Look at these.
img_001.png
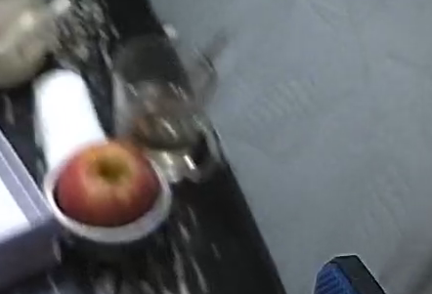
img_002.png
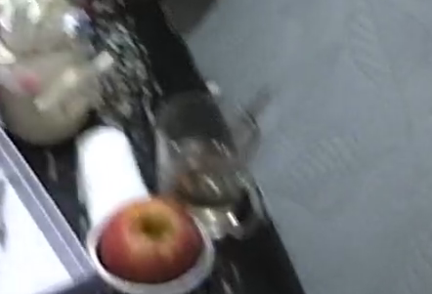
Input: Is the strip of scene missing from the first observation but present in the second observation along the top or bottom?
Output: top
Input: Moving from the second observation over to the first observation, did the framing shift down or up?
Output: down
